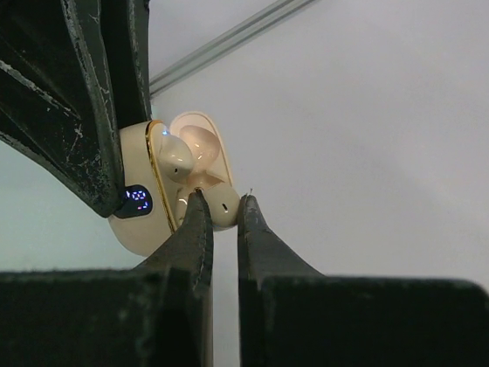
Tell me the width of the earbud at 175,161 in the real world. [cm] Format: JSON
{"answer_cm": 1.4}
